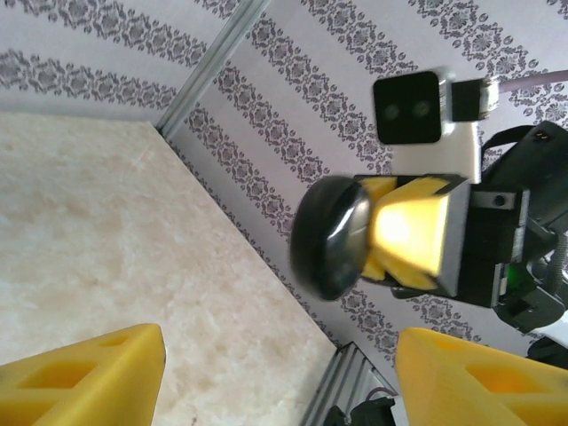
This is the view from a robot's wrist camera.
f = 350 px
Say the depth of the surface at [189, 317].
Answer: 21.9 inches
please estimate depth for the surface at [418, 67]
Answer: 26.7 inches
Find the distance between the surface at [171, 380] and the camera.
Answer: 18.3 inches
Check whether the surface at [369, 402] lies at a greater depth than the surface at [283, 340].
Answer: No
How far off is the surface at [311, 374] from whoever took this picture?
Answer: 26.0 inches
